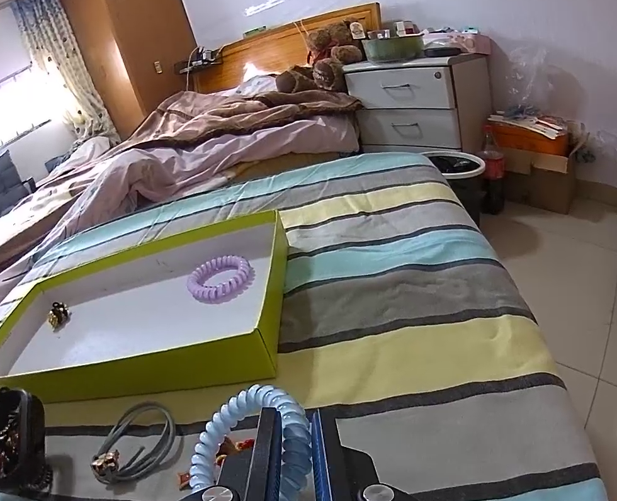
the surface at (464, 163) observed depth = 113 centimetres
the surface at (56, 165) / the surface at (532, 95) distance = 306 centimetres
the surface at (441, 392) depth estimate = 16 centimetres
